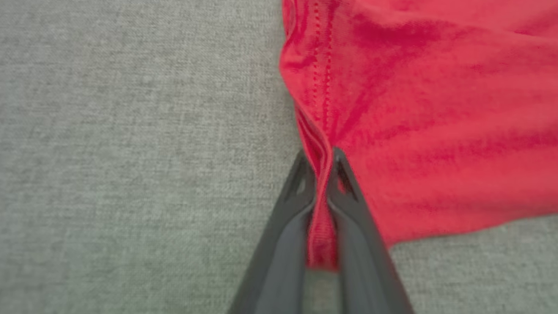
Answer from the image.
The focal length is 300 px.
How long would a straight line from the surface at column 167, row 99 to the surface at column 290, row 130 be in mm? Straight line: 45 millimeters.
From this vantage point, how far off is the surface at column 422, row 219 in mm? The camera is 93 millimeters from the surface at column 422, row 219.
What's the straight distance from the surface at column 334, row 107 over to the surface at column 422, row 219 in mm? Approximately 48 millimeters.
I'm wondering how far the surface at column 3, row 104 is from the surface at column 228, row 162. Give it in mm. That's roughly 84 millimeters.
